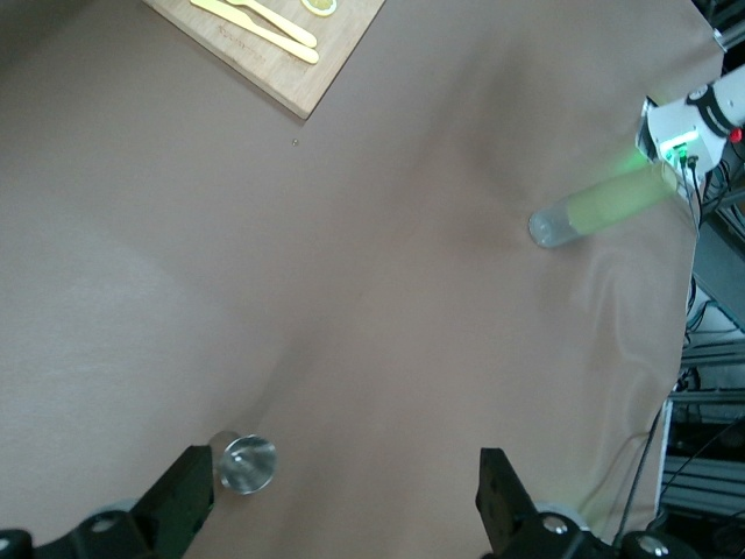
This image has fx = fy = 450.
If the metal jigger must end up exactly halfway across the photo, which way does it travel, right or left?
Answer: right
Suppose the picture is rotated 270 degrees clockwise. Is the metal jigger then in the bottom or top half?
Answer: bottom
